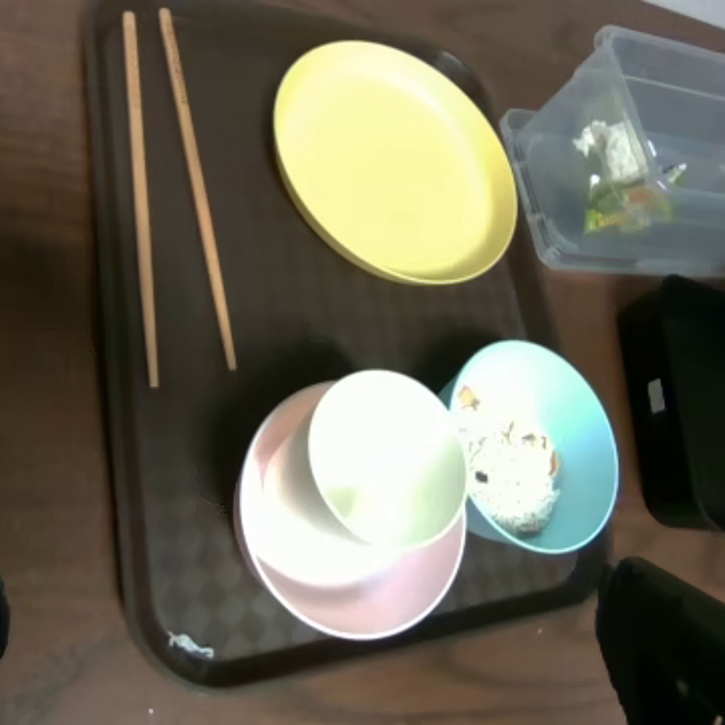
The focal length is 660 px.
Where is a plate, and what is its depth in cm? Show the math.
Location: (393, 158)
Edges: (293, 65), (492, 264)
Size in pixels = sqrt((492 - 293)^2 + (264 - 65)^2) = 281 px
Actual size ≈ 18.5 cm
Depth = focal length * actual size / size in pixels = 660 * 18.5 / 281 = 43.5 cm
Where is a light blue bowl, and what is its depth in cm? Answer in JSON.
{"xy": [522, 379], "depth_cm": 41.0}
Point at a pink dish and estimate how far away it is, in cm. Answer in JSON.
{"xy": [369, 607], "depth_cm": 30.9}
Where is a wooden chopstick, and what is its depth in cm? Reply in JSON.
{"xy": [226, 339], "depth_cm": 35.7}
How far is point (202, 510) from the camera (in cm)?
32.3
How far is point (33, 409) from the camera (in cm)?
30.9
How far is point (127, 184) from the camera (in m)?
0.362
